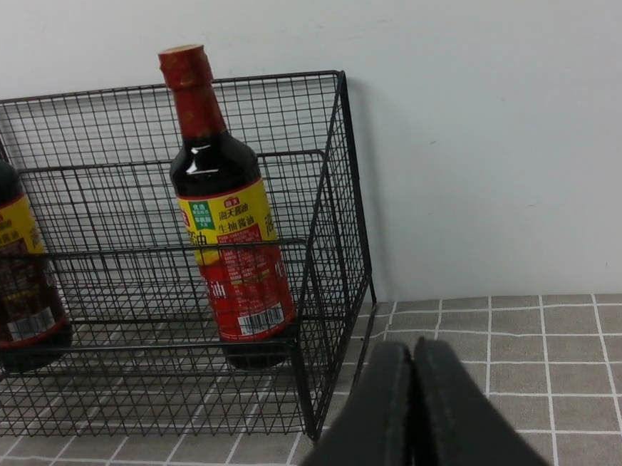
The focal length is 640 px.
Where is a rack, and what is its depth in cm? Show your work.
Position in the image: (144, 379)
Edge pixels: (139, 86), (150, 433)
Size in pixels = sqrt((150 - 139)^2 + (433 - 86)^2) = 347 px
Actual size ≈ 30.9 cm
Depth = focal length * actual size / size in pixels = 640 * 30.9 / 347 = 57.0 cm
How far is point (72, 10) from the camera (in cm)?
57.5
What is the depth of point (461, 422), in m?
0.085
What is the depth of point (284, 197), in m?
0.630
